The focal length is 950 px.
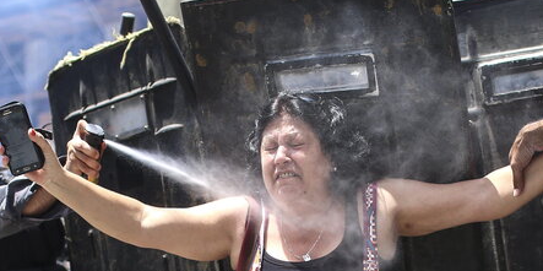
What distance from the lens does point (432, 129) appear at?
12.1 ft

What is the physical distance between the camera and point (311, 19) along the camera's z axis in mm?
3721

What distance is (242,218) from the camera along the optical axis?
3.61m

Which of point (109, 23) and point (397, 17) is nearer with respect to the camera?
point (397, 17)

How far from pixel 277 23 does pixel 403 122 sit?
623mm

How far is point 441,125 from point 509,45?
423 mm

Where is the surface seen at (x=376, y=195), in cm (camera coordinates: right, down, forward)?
(39, 22, 358)

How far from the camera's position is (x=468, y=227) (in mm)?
3721

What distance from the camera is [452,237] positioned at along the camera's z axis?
147 inches

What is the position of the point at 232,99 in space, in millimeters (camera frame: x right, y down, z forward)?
(-155, -141, 3768)

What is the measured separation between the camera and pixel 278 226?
3.59m

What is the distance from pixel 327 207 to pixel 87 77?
131 centimetres

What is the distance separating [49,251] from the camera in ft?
15.4

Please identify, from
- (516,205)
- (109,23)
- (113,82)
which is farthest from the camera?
(109,23)

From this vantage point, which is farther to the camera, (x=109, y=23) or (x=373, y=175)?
(x=109, y=23)

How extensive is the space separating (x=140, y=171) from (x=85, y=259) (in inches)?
23.7

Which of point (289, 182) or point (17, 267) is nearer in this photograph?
point (289, 182)

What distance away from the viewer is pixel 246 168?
3779 mm

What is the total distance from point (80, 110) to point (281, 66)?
3.44ft

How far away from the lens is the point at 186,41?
3.77 metres

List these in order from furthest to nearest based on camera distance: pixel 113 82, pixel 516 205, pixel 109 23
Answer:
pixel 109 23 → pixel 113 82 → pixel 516 205

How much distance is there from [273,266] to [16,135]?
40.6 inches

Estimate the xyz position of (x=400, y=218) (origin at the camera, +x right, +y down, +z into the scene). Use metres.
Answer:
(0.48, 0.31, 3.57)
